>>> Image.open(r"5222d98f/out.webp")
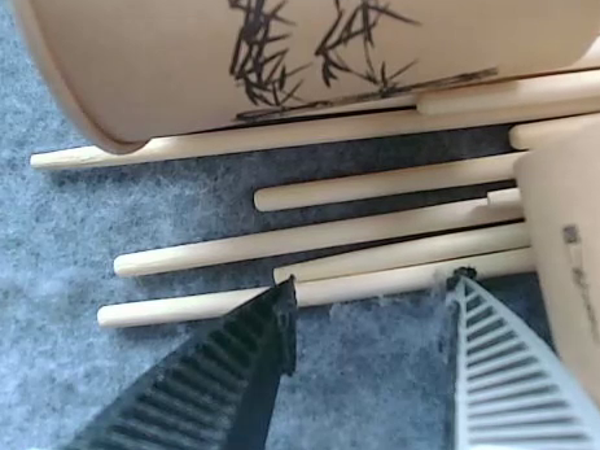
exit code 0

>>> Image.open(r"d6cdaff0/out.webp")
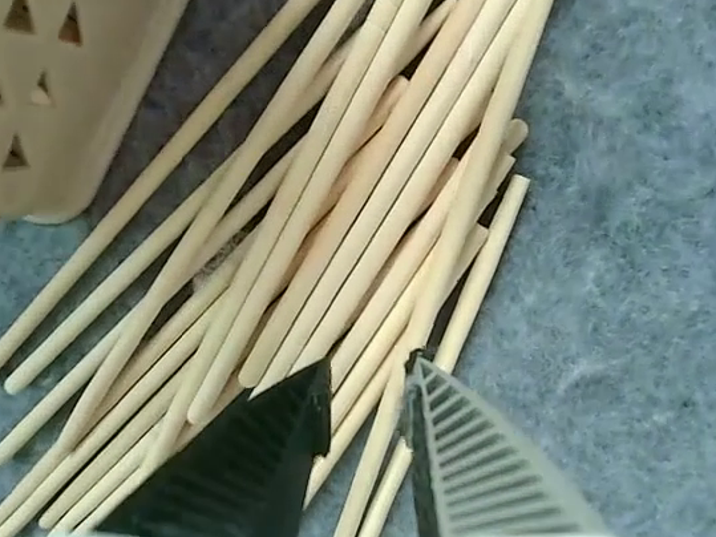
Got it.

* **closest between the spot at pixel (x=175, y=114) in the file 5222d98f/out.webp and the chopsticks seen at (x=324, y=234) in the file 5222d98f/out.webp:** spot at pixel (x=175, y=114) in the file 5222d98f/out.webp
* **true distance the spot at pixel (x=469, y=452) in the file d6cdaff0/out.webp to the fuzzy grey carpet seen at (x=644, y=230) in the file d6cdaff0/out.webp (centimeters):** 8.2
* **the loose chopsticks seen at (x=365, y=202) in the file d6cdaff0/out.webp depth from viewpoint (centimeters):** 15.2
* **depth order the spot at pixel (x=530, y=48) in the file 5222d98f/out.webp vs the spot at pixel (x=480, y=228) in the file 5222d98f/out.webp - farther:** spot at pixel (x=480, y=228) in the file 5222d98f/out.webp
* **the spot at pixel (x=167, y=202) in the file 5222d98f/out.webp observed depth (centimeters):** 15.0
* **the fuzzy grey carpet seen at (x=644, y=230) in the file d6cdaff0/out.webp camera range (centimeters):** 14.7
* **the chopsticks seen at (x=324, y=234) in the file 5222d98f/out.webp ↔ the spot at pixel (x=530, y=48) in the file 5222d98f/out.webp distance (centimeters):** 6.1
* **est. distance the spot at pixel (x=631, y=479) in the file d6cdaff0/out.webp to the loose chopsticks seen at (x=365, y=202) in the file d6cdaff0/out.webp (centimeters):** 10.3
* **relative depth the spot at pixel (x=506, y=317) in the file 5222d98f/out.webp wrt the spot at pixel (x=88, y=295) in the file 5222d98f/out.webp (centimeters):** -4.7
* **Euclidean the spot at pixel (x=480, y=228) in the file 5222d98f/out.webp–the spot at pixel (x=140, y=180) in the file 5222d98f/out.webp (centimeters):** 8.5
